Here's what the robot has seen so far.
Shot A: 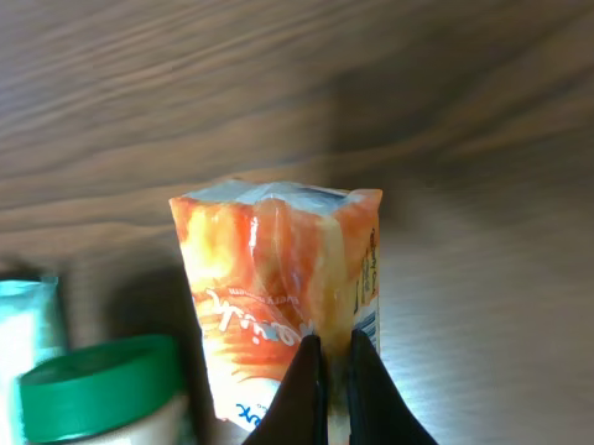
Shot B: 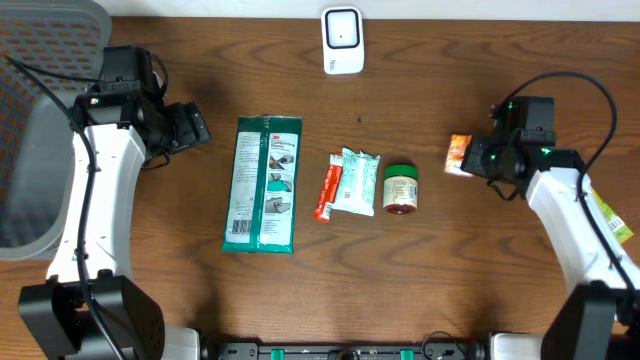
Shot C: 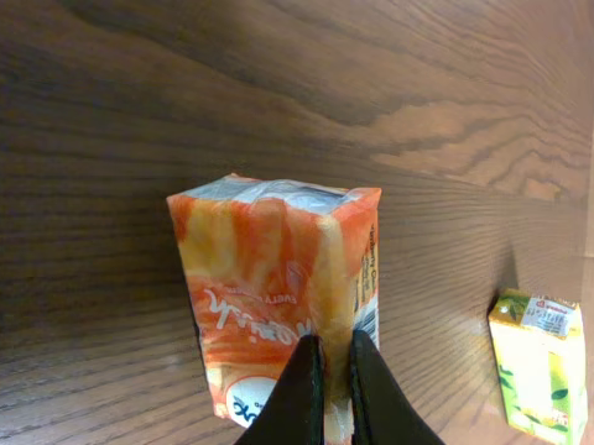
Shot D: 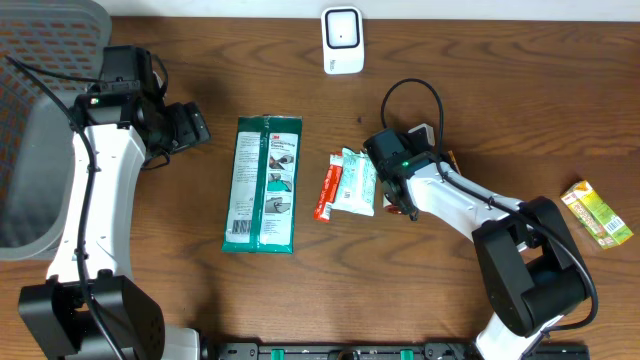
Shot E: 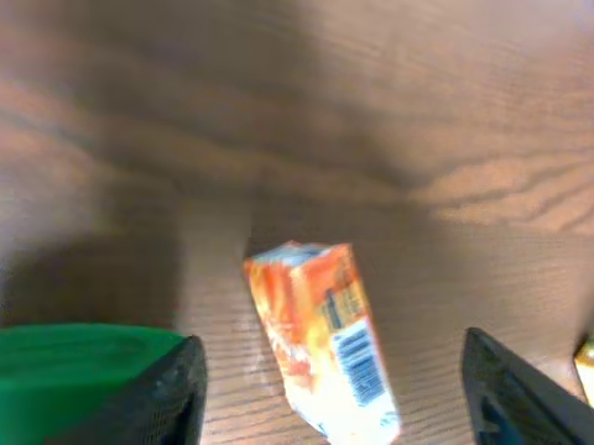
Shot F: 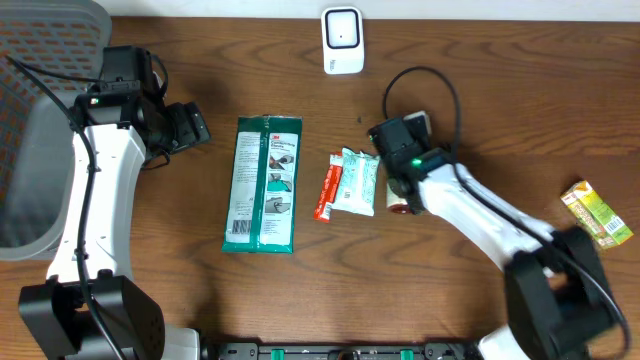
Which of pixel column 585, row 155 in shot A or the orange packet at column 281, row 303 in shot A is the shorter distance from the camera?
The orange packet at column 281, row 303 in shot A.
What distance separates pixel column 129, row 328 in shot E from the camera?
0.140 m.
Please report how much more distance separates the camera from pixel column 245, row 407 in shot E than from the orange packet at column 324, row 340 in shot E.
0.040 m.
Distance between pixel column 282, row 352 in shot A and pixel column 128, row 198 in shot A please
0.161 m.
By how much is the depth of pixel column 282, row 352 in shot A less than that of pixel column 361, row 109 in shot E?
0.107 m.
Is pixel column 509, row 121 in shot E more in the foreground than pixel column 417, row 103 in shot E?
No.
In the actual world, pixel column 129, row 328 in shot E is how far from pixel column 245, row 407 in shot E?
0.064 m.
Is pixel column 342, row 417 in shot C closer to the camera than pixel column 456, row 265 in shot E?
Yes.
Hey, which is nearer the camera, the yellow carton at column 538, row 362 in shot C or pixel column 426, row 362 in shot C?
Pixel column 426, row 362 in shot C.
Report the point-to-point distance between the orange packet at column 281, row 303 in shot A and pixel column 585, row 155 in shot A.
0.157 m.
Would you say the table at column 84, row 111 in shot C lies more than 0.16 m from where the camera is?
No.
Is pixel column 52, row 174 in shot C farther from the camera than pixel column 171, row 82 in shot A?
No.
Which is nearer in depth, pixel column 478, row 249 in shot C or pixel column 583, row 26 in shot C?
Pixel column 478, row 249 in shot C.
